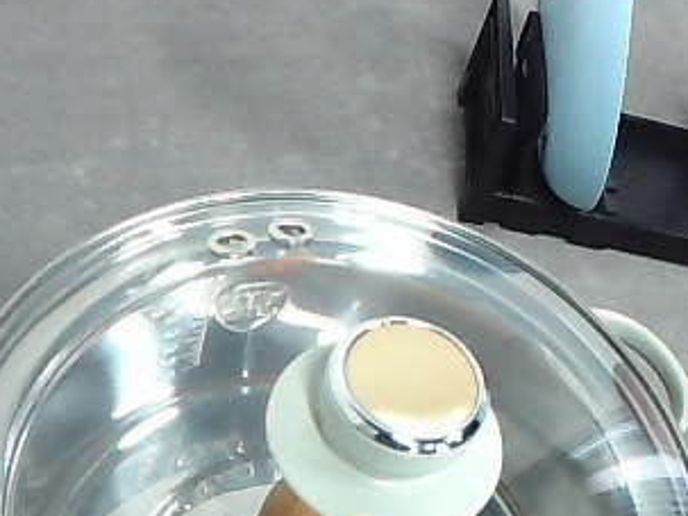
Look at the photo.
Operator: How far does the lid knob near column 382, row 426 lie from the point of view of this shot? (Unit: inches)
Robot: About 10.7 inches from the camera.
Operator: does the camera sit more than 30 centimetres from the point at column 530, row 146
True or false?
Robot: true
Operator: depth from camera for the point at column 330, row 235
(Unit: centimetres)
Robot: Looks like 39.2 centimetres.
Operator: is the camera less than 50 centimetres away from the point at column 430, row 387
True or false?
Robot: true
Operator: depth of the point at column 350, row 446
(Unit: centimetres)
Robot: Somewhere near 27.8 centimetres.
